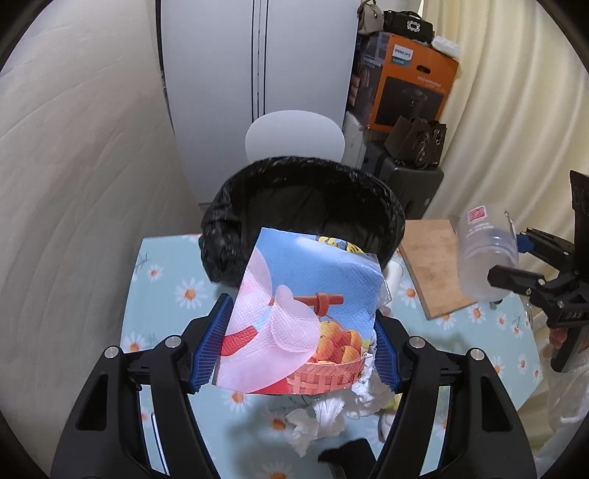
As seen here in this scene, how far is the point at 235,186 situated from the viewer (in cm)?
30.4

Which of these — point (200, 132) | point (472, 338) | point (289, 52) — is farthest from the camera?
point (200, 132)

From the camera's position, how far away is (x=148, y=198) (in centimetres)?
54.3

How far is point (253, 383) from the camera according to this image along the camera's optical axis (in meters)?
0.078

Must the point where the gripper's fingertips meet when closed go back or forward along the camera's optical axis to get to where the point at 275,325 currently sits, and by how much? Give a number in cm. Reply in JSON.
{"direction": "back", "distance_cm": 4.1}

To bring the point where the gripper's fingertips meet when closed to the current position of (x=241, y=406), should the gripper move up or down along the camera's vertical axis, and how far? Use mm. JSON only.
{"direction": "down", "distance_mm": 215}

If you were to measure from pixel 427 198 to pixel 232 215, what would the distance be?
1.165 meters

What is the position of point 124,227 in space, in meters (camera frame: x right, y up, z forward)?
(-0.390, 0.031, 0.415)

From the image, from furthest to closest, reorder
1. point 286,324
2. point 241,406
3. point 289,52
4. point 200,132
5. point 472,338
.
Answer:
point 200,132 > point 289,52 > point 472,338 > point 241,406 > point 286,324

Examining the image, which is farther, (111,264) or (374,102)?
(374,102)

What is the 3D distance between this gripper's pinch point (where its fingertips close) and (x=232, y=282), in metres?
0.117

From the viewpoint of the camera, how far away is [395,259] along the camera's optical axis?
46.0 centimetres

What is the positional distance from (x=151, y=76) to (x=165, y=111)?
6.12 inches

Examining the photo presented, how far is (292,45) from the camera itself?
2.656ft

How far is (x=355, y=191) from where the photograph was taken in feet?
1.156

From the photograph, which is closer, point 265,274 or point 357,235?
point 265,274

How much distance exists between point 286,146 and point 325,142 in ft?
0.534

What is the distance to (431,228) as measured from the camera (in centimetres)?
50.9

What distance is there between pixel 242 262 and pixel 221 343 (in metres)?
0.129

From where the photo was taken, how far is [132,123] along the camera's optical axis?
1.372 feet

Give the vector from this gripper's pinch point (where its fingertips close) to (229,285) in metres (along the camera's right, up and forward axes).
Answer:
(-0.070, -0.014, 0.107)

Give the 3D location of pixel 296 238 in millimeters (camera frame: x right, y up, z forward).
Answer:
(2, 1, 109)

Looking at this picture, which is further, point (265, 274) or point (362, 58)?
point (362, 58)

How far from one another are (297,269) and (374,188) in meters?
0.265

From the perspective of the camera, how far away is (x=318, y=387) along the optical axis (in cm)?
7.8

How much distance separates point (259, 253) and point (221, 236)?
13.1 centimetres

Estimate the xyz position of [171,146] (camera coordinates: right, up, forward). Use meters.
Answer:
(-0.455, 0.348, 0.703)
